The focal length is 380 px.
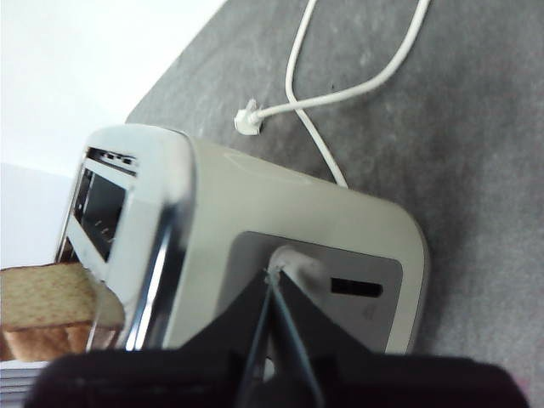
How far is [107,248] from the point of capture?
211 millimetres

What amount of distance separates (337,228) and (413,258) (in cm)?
5.8

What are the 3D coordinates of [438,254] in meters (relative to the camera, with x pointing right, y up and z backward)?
(0.102, -0.033, -0.246)

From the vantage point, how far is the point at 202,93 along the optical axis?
25.19 inches

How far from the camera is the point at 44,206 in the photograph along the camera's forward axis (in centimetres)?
111.9

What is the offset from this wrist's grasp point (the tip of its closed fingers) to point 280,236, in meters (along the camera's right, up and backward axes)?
(0.001, 0.011, -0.032)

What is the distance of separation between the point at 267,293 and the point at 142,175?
0.093 meters

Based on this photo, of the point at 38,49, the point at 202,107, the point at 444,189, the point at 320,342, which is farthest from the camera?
the point at 38,49

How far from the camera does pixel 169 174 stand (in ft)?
0.511

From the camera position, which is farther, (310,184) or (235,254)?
(310,184)

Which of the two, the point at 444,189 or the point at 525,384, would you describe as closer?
the point at 525,384

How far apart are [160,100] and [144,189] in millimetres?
734

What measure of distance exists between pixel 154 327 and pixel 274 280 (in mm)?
54

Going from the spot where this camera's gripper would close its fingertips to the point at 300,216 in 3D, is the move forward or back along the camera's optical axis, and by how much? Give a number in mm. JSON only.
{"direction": "forward", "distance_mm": 44}

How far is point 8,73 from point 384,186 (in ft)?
3.130

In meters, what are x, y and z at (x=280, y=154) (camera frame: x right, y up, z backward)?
(0.002, 0.053, -0.416)

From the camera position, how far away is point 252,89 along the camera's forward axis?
50.0 centimetres

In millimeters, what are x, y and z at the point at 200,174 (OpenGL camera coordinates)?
(-32, 11, -155)

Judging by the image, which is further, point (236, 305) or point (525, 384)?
point (525, 384)

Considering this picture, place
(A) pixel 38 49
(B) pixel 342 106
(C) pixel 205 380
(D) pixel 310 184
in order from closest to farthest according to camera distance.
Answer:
(C) pixel 205 380 < (D) pixel 310 184 < (B) pixel 342 106 < (A) pixel 38 49

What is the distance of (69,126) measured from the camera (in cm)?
110.7

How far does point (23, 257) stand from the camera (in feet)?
3.699

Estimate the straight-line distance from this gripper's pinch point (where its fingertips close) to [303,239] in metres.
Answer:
0.043

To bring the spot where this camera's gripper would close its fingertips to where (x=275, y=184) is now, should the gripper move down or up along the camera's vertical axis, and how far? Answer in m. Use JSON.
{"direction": "up", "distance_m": 0.035}

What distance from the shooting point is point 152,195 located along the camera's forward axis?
6.24 inches

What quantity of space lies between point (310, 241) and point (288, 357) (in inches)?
3.30

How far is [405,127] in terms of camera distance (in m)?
0.287
